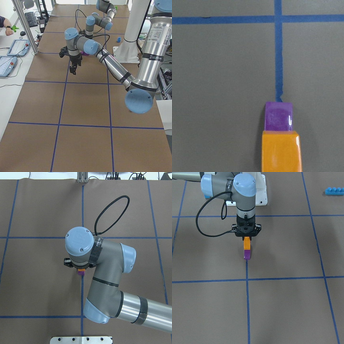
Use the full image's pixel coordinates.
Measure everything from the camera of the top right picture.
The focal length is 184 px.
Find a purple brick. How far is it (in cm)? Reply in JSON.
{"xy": [278, 116], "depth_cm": 19.9}
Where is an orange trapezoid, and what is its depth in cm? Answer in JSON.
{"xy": [282, 160], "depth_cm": 14.7}
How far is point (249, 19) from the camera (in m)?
0.240
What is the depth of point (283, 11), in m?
0.241
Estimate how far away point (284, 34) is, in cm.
23.9
